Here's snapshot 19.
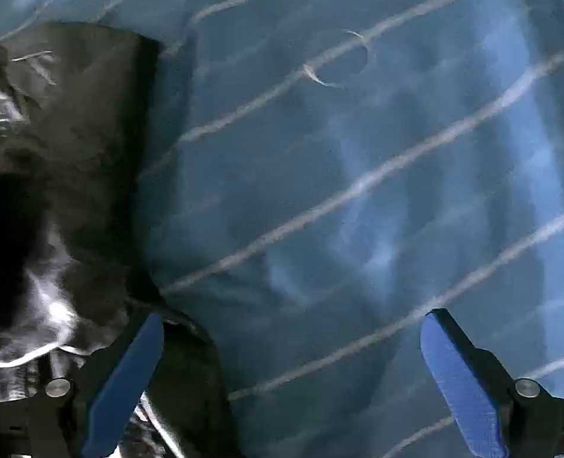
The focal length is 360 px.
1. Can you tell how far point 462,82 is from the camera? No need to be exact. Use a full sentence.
The z-distance from the camera to point 462,82 is 15 centimeters.
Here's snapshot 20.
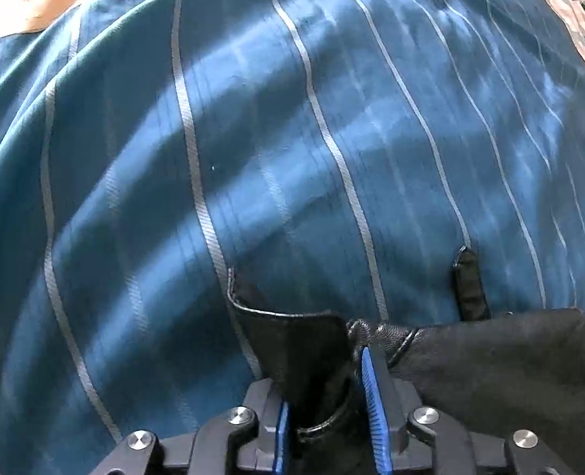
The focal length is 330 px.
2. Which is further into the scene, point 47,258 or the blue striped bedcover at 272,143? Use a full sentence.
Of point 47,258 and the blue striped bedcover at 272,143, the one farther from the camera is the blue striped bedcover at 272,143.
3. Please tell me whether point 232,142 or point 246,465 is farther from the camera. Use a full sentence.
Between point 232,142 and point 246,465, the object deeper in the scene is point 232,142.
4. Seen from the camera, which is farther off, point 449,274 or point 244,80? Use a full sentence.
Between point 449,274 and point 244,80, the more distant from the lens is point 449,274.
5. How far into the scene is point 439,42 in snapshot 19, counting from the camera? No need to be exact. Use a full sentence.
The z-distance from the camera to point 439,42 in snapshot 19 is 15 centimeters.
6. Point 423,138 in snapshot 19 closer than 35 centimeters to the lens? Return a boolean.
true
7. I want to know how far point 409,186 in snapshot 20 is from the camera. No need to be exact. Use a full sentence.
The camera's distance to point 409,186 in snapshot 20 comes out to 16 centimeters.
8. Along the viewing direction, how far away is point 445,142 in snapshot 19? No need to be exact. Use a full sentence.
The z-distance from the camera to point 445,142 in snapshot 19 is 16 centimeters.
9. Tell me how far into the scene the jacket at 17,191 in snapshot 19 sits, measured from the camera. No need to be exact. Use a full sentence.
The camera sees the jacket at 17,191 in snapshot 19 at a depth of 16 centimeters.
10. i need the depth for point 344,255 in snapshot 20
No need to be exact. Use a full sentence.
Point 344,255 in snapshot 20 appears at a camera distance of 14 centimeters.
